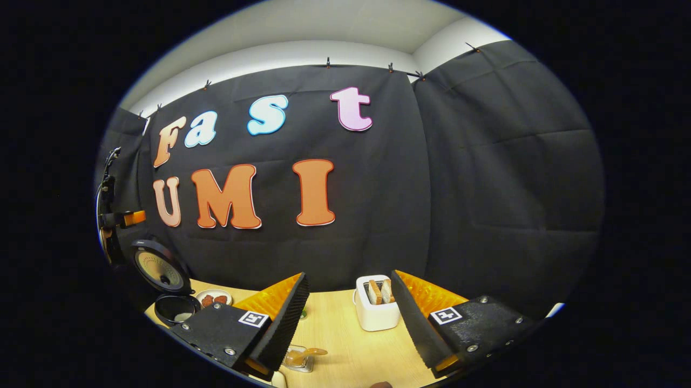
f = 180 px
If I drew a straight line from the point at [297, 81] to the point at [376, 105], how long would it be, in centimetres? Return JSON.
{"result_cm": 41.9}
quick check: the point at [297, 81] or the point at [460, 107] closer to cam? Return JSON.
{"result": "point at [460, 107]"}
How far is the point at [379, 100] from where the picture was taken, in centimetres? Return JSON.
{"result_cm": 72.7}
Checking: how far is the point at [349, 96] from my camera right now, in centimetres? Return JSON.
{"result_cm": 69.1}
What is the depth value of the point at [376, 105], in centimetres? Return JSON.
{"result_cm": 72.3}
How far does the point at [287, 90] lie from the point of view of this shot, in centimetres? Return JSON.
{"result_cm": 63.1}
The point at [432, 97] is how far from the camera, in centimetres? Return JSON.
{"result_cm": 67.7}
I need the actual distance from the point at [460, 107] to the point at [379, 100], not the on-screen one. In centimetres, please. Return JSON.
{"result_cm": 40.5}
